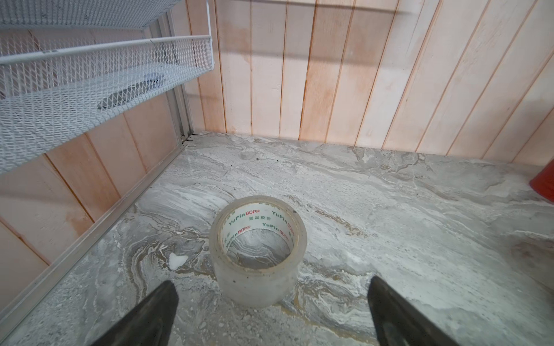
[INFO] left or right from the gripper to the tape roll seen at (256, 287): Left
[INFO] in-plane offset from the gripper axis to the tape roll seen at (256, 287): Left: 13 mm and down: 60 mm
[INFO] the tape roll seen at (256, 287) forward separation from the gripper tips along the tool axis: 41 mm
